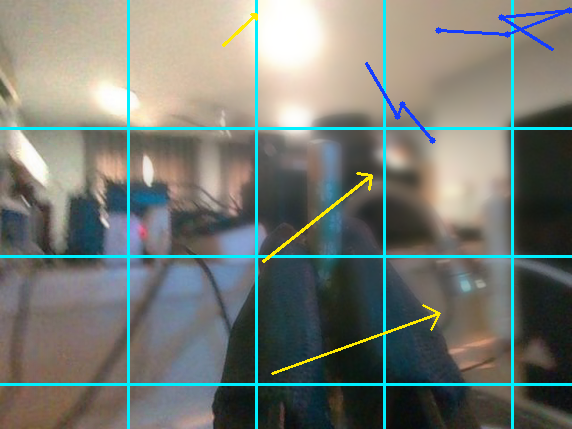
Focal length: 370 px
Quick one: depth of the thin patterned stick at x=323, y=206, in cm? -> About 8.3 cm.
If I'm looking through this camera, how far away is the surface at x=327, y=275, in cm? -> 8.1 cm or so.
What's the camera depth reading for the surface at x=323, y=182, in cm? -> Close to 8.2 cm.
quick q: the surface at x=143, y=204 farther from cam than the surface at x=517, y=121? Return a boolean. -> false
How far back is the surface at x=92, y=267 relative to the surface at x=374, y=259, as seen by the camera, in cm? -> Estimated 32.4 cm.
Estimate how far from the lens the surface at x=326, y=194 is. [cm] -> It's roughly 8.2 cm from the lens.
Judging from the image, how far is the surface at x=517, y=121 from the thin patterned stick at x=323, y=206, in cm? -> roughly 61.6 cm
